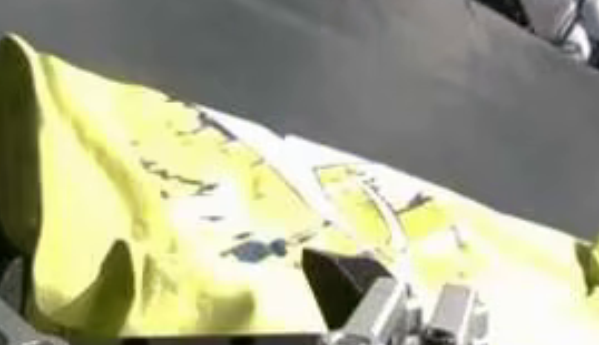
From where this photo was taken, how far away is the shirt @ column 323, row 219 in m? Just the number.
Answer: 0.320
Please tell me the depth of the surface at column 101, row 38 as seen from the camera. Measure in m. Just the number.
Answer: 0.308
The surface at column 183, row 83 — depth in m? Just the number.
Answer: 0.330
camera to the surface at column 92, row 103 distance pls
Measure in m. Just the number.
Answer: 0.255
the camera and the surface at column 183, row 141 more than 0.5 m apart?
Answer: No
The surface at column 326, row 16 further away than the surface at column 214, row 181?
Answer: Yes
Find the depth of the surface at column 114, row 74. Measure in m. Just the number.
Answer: 0.301
